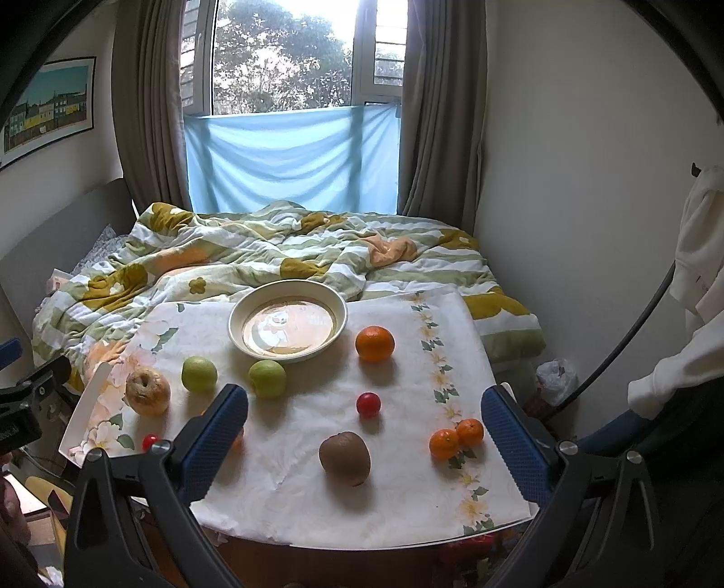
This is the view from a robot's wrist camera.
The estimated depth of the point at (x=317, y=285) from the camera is 0.511 metres.
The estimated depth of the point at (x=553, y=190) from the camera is 0.729 metres.
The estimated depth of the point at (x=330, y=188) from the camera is 1.546 metres.
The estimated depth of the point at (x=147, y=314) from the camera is 0.745 metres.
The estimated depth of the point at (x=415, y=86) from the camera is 1.028 metres.
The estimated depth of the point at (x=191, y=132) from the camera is 1.197 metres.
